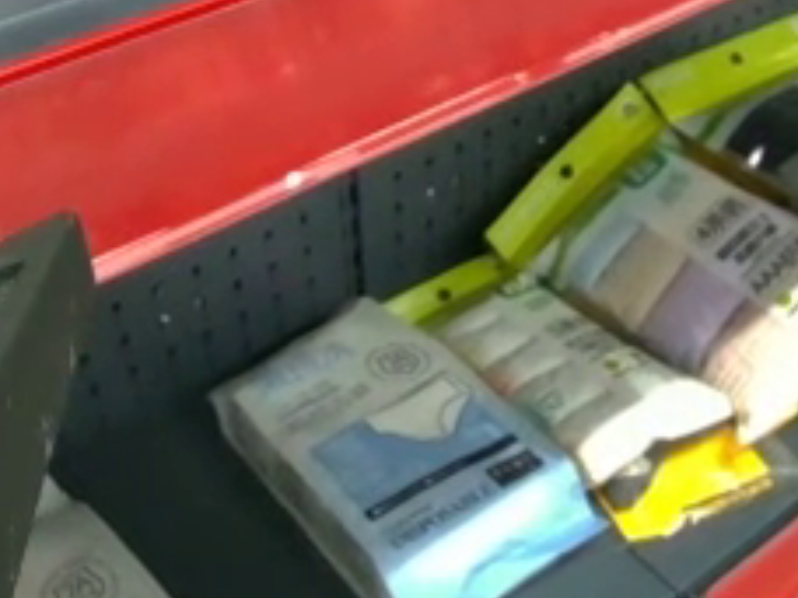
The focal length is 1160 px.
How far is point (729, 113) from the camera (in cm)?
76.9
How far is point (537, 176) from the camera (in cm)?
78.9
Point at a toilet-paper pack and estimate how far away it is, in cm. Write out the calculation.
Location: (421, 473)
Edge pixels: (316, 537), (492, 389)
Size in pixels = sqrt((492 - 316)^2 + (537 - 389)^2) = 230 px
True size: about 12.9 cm
Distance from the camera = focal length * true size / size in pixels = 1160 * 12.9 / 230 = 65.1 cm
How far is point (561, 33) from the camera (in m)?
0.255
